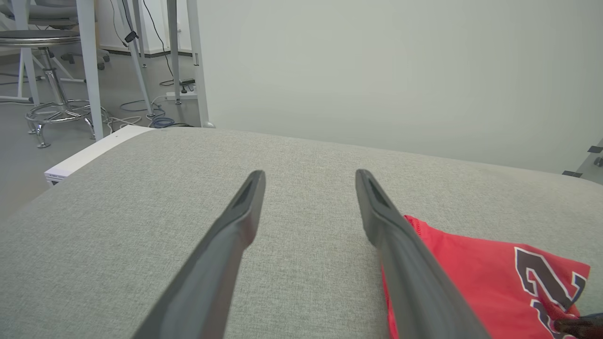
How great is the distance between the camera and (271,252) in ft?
0.774

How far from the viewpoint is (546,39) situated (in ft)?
1.666

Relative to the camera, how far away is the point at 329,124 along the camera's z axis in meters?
0.706

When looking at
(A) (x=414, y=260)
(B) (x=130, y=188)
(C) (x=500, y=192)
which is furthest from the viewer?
(C) (x=500, y=192)

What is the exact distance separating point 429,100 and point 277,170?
1.651ft

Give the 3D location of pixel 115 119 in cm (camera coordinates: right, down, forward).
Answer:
(-106.0, -23.4, 126.9)

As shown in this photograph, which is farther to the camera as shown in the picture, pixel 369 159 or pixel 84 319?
pixel 369 159

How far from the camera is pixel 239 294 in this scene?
0.200 meters

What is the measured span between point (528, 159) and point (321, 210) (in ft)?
2.478

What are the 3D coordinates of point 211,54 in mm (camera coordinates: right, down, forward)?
(-258, -305, 651)

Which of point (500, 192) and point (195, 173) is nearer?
point (195, 173)

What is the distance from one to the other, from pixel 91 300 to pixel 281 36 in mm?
623

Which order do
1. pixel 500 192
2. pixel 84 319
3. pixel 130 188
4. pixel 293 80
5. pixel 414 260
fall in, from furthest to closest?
1. pixel 293 80
2. pixel 500 192
3. pixel 130 188
4. pixel 84 319
5. pixel 414 260

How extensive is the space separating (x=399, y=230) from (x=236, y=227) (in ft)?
0.175

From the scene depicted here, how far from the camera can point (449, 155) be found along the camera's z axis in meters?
0.695

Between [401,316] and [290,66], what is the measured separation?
2.139 ft

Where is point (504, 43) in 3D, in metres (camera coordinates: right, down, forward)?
(0.483, -0.280, 0.527)

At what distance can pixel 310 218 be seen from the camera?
279 mm

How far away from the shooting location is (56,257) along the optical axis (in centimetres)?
20.9

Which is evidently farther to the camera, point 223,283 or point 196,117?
point 196,117

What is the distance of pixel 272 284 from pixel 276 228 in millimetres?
64

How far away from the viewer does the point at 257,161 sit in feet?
1.230

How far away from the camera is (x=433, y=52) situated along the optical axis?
563mm
